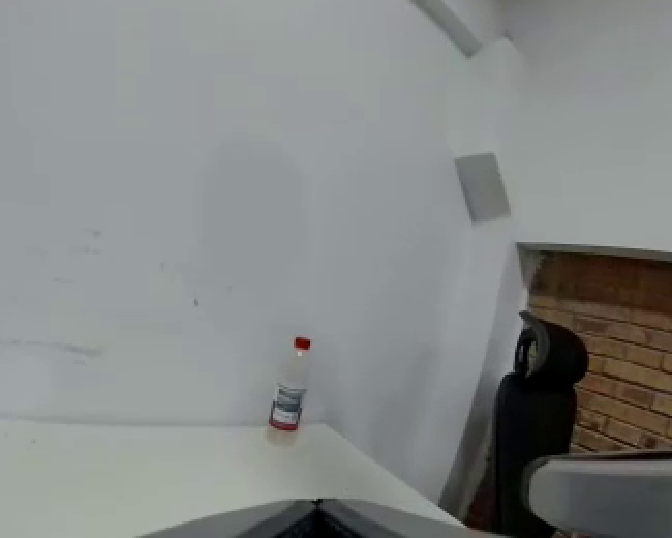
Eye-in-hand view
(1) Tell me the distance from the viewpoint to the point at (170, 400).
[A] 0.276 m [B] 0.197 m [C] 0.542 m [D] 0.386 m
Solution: [C] 0.542 m
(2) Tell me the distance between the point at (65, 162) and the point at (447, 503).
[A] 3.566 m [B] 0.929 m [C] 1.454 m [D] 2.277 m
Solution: [C] 1.454 m
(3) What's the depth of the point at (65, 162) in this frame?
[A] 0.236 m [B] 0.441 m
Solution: [B] 0.441 m
